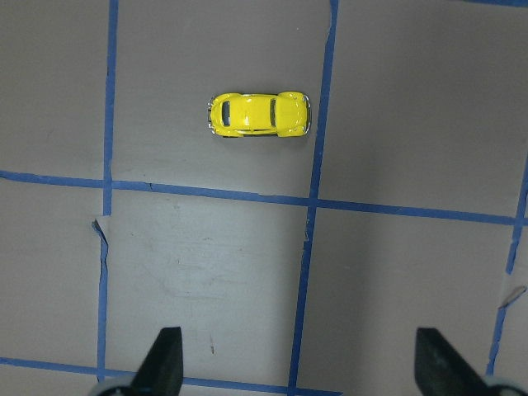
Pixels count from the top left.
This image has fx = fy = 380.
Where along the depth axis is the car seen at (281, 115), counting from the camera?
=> About 404 millimetres.
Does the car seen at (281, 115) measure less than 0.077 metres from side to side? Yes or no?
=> Yes.
